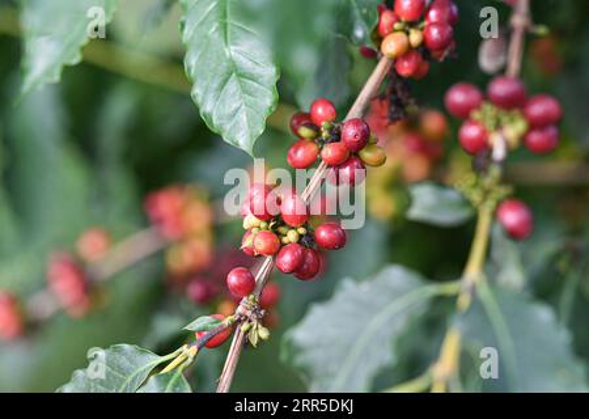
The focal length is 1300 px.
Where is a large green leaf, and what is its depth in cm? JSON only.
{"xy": [356, 330], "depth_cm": 67.3}
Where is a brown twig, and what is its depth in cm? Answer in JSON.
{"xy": [306, 197], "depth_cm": 51.1}
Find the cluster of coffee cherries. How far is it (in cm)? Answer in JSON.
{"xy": [504, 117], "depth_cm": 66.2}
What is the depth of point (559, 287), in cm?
75.0
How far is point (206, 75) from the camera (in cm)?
51.6
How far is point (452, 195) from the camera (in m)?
0.686
